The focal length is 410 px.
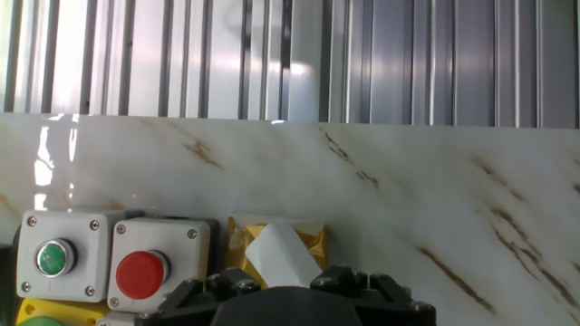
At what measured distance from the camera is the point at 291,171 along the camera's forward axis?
391 millimetres

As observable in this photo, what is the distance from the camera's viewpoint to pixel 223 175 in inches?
15.51

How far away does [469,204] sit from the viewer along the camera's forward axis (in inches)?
14.97

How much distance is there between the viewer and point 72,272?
1.056ft

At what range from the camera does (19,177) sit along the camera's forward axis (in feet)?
1.324

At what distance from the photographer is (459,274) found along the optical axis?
0.376 m

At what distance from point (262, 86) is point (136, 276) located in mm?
206

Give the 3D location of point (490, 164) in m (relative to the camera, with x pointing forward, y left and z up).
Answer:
(0.382, -0.184, -0.005)

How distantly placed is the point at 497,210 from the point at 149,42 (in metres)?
0.372

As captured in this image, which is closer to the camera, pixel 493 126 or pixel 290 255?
pixel 290 255

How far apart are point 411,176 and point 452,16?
15.9 centimetres

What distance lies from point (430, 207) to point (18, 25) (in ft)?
1.467

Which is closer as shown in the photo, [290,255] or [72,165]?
[290,255]

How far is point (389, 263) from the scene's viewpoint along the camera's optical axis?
1.248 ft

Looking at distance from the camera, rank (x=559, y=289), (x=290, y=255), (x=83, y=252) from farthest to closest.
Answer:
(x=559, y=289) → (x=83, y=252) → (x=290, y=255)

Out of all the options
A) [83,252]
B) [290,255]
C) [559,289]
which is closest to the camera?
[290,255]

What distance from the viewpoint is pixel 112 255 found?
12.83 inches

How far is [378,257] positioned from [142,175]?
23.8cm

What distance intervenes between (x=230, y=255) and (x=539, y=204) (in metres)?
0.285

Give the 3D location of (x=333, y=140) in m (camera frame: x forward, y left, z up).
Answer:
(0.391, -0.039, 0.018)

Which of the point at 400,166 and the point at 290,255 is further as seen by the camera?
the point at 400,166

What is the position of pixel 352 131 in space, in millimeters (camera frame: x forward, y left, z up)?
(391, -58, 26)

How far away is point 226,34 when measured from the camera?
0.406 metres
